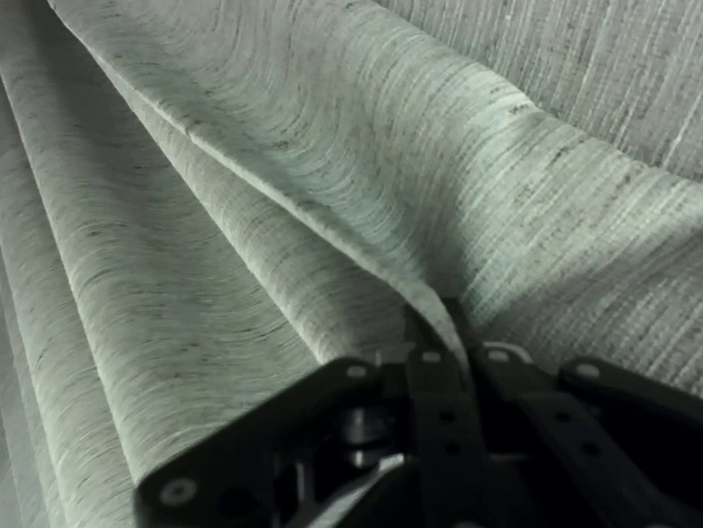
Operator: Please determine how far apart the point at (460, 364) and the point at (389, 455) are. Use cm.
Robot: 2.7 cm
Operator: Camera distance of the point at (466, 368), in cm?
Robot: 13.0 cm
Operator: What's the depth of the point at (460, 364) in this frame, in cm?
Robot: 13.1 cm
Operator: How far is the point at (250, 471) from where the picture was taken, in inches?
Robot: 3.6 in
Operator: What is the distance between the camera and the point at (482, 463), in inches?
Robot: 3.4 in
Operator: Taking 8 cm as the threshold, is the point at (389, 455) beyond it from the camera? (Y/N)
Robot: Y
